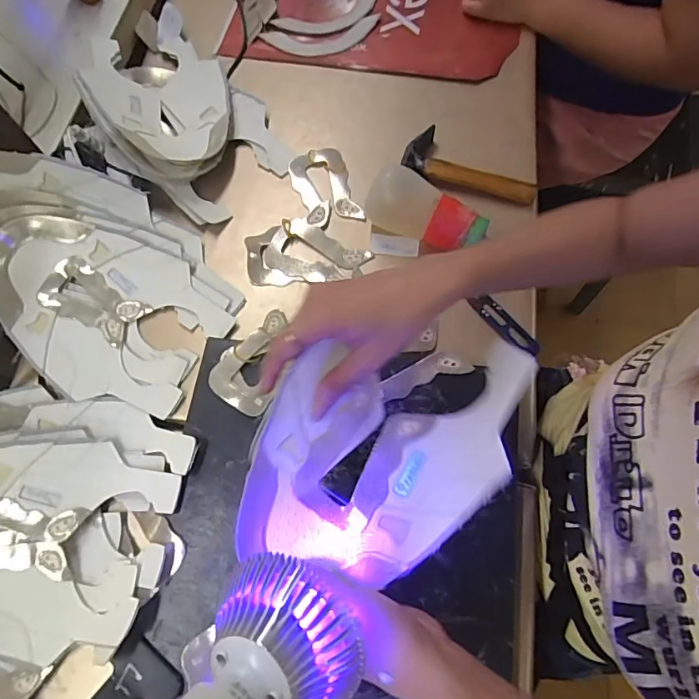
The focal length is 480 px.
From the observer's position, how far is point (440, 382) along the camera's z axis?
451mm

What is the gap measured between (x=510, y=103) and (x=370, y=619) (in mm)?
579

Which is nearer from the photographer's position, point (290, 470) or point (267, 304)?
point (290, 470)

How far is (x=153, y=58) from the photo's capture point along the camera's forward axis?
65.3cm

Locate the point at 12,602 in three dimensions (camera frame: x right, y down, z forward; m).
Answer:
(-0.287, 0.215, 0.407)

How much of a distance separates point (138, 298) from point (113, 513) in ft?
0.72

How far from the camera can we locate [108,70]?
595mm

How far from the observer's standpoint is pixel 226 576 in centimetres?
40.4

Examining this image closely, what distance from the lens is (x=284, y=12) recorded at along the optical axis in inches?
26.34

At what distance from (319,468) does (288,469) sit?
0.03m

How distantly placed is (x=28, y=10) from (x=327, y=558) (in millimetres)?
854

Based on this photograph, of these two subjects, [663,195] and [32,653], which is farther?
[32,653]

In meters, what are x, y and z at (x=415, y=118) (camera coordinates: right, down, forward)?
(0.083, -0.290, 0.600)

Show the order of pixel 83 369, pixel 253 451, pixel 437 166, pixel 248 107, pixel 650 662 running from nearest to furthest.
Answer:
pixel 650 662 → pixel 253 451 → pixel 83 369 → pixel 437 166 → pixel 248 107

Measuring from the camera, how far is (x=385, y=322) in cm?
32.4

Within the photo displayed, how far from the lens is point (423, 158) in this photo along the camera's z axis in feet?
1.82

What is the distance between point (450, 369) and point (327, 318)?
17.9cm

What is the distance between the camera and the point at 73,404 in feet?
1.55

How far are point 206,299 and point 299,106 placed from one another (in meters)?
0.29

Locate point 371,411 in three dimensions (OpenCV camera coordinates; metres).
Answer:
(0.018, 0.049, 0.379)

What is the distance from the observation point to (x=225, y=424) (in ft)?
1.47

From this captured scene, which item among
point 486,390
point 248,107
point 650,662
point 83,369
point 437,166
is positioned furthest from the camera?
point 248,107

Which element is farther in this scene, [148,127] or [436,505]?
[148,127]
